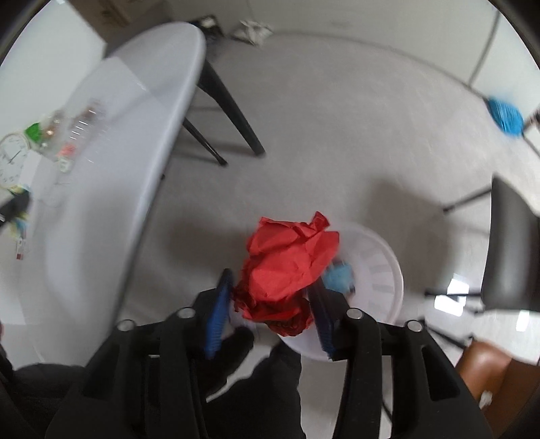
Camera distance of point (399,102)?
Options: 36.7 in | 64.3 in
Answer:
36.7 in
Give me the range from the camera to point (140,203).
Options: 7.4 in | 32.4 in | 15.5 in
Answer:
7.4 in
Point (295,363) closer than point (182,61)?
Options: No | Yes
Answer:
No
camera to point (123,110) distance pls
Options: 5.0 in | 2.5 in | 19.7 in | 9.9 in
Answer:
9.9 in
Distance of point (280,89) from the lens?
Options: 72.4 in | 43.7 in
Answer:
43.7 in
